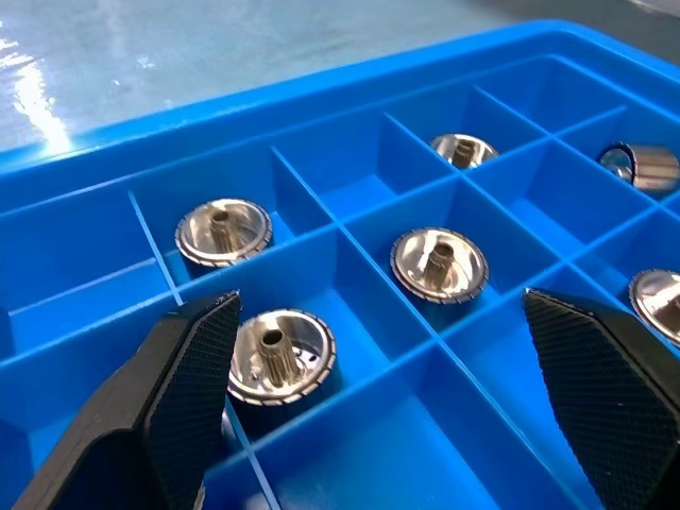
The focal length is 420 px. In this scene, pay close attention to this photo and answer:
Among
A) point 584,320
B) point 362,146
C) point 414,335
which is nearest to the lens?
point 584,320

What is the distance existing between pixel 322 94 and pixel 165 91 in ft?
0.548

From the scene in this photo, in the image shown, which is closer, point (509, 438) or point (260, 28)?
point (509, 438)

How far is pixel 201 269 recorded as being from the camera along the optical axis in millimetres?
147

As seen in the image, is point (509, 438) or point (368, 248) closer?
point (509, 438)

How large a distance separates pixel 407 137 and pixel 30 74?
0.281 meters

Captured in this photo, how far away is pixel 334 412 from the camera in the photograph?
11.3cm

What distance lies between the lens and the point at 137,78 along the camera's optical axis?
0.295 meters

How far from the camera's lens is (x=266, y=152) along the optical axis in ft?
0.559

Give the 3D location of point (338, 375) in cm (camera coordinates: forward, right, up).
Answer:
(14.6, 0.2, -4.2)

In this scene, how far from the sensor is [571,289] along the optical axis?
145 mm

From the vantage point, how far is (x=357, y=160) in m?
0.202

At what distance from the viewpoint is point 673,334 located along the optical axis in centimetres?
13.8

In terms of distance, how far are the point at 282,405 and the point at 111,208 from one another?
0.093 metres

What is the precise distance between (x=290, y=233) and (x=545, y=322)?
117 millimetres

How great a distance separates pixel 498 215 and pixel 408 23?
0.940 feet

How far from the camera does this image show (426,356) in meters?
0.125

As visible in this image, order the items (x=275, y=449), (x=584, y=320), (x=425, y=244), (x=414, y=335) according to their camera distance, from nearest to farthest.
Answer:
(x=584, y=320) → (x=275, y=449) → (x=414, y=335) → (x=425, y=244)

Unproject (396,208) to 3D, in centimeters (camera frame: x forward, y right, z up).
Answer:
(16.2, 2.4, 1.8)

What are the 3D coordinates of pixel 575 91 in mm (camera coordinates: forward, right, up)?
(215, 125, 85)

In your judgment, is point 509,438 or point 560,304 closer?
point 560,304

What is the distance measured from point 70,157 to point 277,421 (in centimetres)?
10.4

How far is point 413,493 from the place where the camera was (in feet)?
0.410
